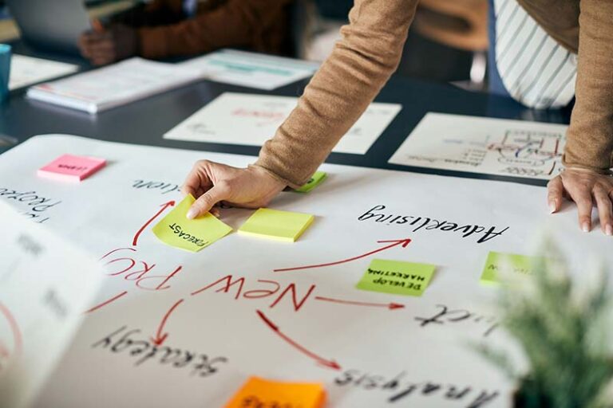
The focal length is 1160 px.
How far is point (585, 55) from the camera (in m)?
1.373
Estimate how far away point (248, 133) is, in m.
1.647
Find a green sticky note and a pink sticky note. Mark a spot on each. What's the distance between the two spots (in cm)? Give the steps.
Green sticky note: at (189, 228), depth ≈ 132.9 cm
Pink sticky note: at (72, 167), depth ≈ 149.9 cm
Difference across the image ≈ 18.4 cm
Depth difference = 149.9 − 132.9 = 17.0 cm
Straight-line distance = √(difference across the image² + depth difference²) = √(18.4² + 17.0²) = 25.1 cm
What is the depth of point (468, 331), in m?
1.130
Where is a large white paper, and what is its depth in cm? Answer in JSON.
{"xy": [266, 121], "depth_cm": 170.0}
